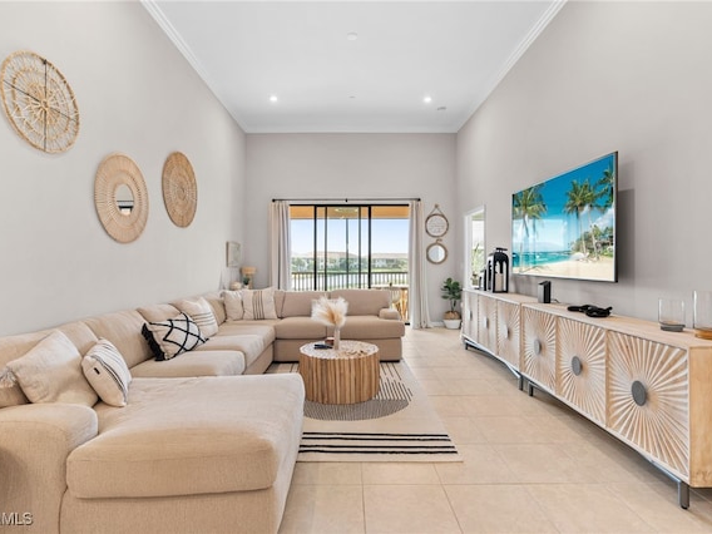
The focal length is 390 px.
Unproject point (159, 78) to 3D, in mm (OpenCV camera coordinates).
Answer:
(-1896, -1819, 3668)

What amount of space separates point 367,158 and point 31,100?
5.28m

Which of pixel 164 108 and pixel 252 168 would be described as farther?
pixel 252 168

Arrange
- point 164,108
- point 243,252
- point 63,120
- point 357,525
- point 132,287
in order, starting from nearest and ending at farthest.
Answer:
point 357,525 < point 63,120 < point 132,287 < point 164,108 < point 243,252

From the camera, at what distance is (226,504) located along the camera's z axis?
1506mm

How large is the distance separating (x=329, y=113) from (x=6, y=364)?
5486 mm

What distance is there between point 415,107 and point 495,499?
5431 millimetres

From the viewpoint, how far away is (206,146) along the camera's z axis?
4.91m

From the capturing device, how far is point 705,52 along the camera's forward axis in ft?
7.16

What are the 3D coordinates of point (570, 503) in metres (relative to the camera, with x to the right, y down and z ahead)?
(1.06, 1.16, 1.92)

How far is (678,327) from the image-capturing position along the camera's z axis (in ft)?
6.89

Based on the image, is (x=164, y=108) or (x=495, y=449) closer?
(x=495, y=449)

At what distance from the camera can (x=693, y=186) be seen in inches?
89.2

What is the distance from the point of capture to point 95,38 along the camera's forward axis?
8.95ft

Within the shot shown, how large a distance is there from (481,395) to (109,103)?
3860 mm

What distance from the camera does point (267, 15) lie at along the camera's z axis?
3.68m

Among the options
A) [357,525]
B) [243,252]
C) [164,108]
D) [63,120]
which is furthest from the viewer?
[243,252]

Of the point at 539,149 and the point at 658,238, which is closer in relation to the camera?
the point at 658,238

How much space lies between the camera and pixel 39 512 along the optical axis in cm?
143

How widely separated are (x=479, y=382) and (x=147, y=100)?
160 inches

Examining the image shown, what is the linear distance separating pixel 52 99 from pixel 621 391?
12.5 ft

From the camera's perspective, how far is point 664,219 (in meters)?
2.47

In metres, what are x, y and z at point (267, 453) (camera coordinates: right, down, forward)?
(-0.35, 0.73, 1.50)
